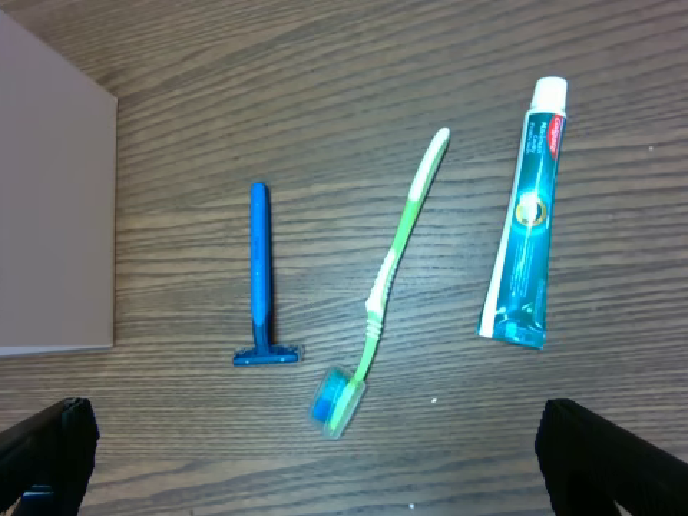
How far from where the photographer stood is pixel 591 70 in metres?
0.28

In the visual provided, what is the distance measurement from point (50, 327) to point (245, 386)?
0.12 meters

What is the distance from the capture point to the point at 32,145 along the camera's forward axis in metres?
0.25

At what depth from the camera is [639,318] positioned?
0.25m

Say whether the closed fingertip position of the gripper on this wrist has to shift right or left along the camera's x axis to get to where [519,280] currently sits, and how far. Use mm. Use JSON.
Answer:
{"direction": "right", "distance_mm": 98}

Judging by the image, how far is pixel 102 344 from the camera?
29.0 cm

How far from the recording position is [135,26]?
0.35m

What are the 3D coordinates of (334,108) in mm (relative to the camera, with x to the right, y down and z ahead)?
(-7, -98, 304)

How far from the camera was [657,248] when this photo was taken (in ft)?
0.83

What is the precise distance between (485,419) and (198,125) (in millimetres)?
261

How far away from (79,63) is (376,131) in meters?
0.25

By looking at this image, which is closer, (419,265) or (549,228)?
(549,228)

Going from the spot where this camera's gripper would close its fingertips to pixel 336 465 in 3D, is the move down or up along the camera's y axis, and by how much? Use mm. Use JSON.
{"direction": "down", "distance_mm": 83}

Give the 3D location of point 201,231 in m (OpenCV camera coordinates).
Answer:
(-0.096, -0.018, 0.305)

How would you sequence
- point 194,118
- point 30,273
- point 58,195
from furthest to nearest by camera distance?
1. point 194,118
2. point 58,195
3. point 30,273

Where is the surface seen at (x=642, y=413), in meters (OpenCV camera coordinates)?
(0.149, 0.078, 0.242)

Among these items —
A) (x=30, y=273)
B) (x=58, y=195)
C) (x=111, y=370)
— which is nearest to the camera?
(x=30, y=273)

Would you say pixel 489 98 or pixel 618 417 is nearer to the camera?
pixel 618 417

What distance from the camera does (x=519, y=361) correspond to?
0.842 ft

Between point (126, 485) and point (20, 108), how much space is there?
9.22 inches

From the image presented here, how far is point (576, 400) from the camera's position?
248mm

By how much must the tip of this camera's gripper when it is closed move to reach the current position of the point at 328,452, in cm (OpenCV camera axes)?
(-0.2, 7.6, 17.1)

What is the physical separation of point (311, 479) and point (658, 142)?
0.27 metres

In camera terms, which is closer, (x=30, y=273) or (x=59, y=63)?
(x=30, y=273)

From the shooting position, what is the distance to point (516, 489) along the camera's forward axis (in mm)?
245

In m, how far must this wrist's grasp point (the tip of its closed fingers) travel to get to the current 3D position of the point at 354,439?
0.18

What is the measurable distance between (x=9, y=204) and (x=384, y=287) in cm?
20.7
